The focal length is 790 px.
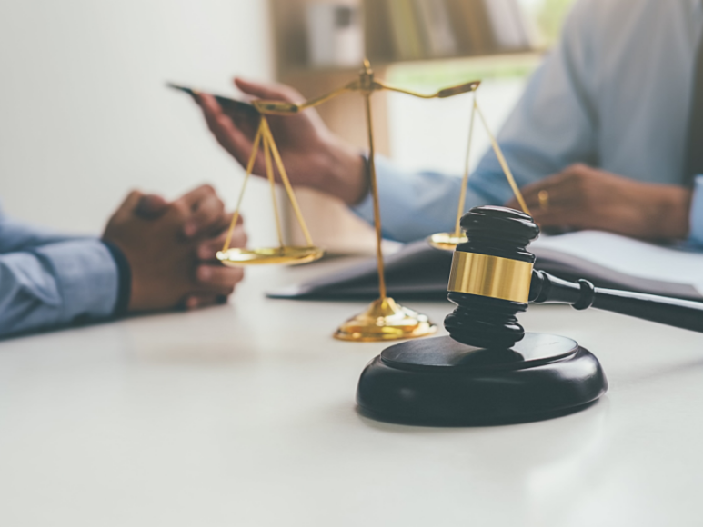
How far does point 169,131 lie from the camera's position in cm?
245

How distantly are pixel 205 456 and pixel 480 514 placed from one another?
0.19 metres

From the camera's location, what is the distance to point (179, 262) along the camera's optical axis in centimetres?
114

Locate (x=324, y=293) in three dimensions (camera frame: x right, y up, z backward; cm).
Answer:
(-4, -4, -114)

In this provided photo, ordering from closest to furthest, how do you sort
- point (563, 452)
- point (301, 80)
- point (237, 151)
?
1. point (563, 452)
2. point (237, 151)
3. point (301, 80)

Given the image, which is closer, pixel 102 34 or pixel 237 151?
pixel 237 151

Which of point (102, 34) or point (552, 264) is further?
point (102, 34)

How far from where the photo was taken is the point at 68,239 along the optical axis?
1.35m

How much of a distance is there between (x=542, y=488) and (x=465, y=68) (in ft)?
7.73

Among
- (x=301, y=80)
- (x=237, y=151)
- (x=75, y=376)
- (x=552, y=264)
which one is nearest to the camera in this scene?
(x=75, y=376)

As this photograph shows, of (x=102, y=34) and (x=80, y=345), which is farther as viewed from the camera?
(x=102, y=34)

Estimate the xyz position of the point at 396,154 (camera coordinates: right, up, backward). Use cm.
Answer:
(17, 40, -287)

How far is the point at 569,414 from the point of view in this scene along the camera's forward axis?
1.80 ft

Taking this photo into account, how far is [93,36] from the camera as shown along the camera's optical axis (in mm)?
2186

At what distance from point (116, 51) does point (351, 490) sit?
2.06 metres

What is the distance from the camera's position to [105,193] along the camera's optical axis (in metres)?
2.25

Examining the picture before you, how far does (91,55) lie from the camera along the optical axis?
2.18 m

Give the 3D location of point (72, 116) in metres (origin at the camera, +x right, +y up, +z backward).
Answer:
(-0.75, 0.39, -2.14)

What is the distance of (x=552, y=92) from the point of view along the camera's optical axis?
76.7 inches

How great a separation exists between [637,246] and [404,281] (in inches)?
15.5

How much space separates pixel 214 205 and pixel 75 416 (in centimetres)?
59

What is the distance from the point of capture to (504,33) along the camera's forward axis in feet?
7.62

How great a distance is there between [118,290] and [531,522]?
82 centimetres
